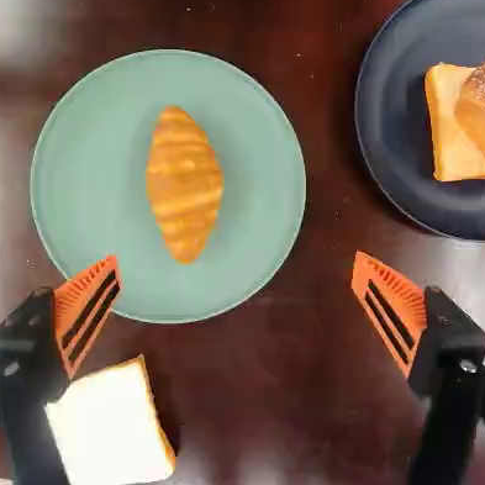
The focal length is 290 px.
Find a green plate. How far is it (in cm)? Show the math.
Position in the image: (82, 148)
Edge pixels: (56, 104), (281, 264)
Size in the image = √((281 - 56)² + (264 - 104)²) = 276 px
Physical size ≈ 25.7 cm
Depth = focal length × physical size / size in the image = 290 × 25.7 / 276 = 27.0 cm
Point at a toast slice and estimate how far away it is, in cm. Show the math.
Position in the image: (451, 115)
Edge pixels: (453, 64), (465, 179)
Size in the image = √((465 - 453)² + (179 - 64)²) = 116 px
Physical size ≈ 10.8 cm
Depth = focal length × physical size / size in the image = 290 × 10.8 / 116 = 27.0 cm
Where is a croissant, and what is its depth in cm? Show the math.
Position in the image: (183, 184)
Edge pixels: (184, 111), (184, 263)
Size in the image = 263 - 111 = 152 px
Physical size ≈ 13.6 cm
Depth = focal length × physical size / size in the image = 290 × 13.6 / 152 = 25.9 cm
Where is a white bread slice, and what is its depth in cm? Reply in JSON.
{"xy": [107, 426], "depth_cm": 27.4}
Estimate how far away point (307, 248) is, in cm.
29.3
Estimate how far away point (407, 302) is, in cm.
13.2
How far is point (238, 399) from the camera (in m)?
0.295
